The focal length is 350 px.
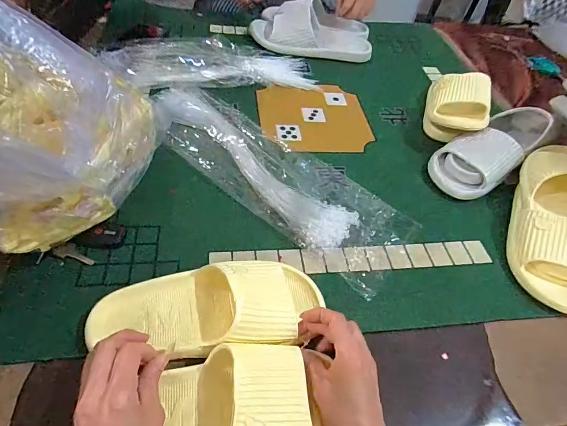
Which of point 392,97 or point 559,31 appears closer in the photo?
point 392,97

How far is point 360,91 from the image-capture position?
76.3 centimetres

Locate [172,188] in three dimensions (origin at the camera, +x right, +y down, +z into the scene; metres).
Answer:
(-0.159, -0.035, 0.504)

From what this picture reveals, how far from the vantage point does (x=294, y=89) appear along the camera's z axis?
73.3 cm

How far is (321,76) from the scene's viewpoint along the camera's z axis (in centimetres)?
77.7

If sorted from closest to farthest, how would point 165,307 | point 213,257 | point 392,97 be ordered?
point 165,307 < point 213,257 < point 392,97

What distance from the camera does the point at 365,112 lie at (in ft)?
2.342

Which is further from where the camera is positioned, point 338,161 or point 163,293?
point 338,161

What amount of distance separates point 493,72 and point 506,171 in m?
0.542

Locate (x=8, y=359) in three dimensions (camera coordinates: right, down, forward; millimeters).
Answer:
(-276, 148, 354)

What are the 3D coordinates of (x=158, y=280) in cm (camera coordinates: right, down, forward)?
(-13.9, 7.5, 38.9)

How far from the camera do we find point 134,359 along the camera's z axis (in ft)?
0.973

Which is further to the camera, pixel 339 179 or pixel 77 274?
pixel 339 179

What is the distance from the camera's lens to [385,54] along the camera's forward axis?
87.0 centimetres

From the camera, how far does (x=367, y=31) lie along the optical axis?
901mm

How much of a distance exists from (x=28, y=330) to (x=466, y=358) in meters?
0.485

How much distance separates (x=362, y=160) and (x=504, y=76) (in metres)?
0.611

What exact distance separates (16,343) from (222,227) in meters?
0.254

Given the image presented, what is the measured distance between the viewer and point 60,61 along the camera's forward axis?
0.317m

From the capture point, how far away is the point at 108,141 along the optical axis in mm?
363

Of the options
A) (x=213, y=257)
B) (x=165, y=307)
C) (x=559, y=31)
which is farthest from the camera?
(x=559, y=31)

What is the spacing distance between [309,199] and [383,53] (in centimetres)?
56.1

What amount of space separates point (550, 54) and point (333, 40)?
0.696 metres
